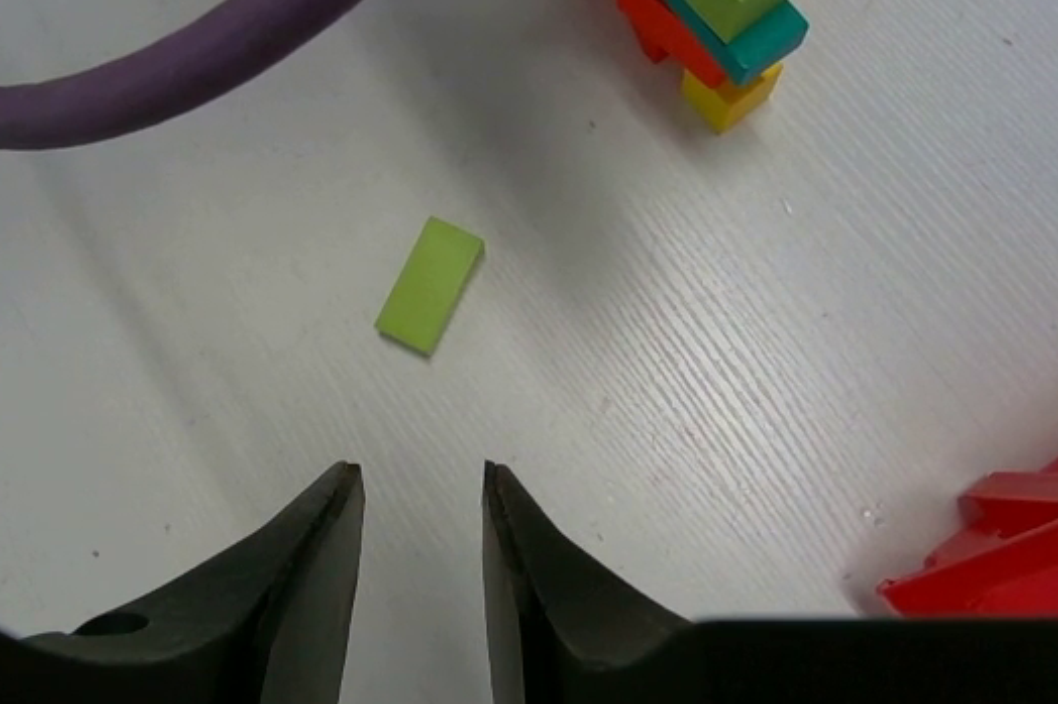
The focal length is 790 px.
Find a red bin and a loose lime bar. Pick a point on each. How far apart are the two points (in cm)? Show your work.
Red bin: at (1010, 545), depth ~ 22.4 cm
Loose lime bar: at (431, 285), depth ~ 31.5 cm
Offset in the image plane ~ 19.0 cm
Depth offset = 31.5 - 22.4 = 9.1 cm
Straight-line distance = sqrt(offset in the image plane**2 + depth offset**2) = sqrt(19.0**2 + 9.1**2) = 21.1 cm
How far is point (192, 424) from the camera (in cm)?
33.5
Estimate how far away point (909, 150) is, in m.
0.300
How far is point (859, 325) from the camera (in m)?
0.297
